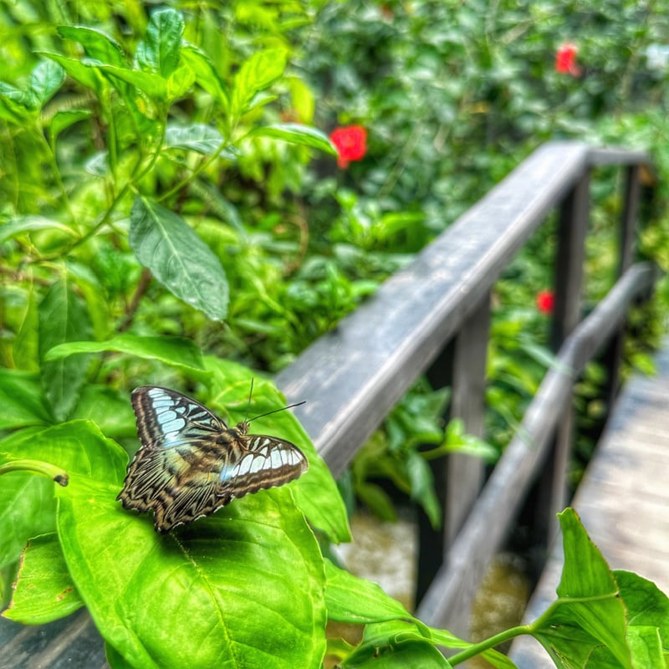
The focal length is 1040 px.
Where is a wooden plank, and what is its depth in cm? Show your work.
Pixel: (523, 459)
Edges: (430, 622), (638, 263)
Size in the image = √((638 - 430)² + (622 - 263)²) = 415 px
Real size ≈ 79.9 cm
Distance = focal length × real size / size in the image = 1040 × 79.9 / 415 = 200.2 cm
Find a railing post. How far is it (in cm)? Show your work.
Pixel: (557, 336)
Edges: (547, 542), (587, 171)
Size in the image = √((587 - 547)² + (542 - 171)²) = 373 px
Real size ≈ 87.2 cm
Distance = focal length × real size / size in the image = 1040 × 87.2 / 373 = 243.1 cm
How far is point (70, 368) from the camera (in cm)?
101.4
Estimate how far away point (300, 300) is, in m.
1.430
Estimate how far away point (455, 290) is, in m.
1.454
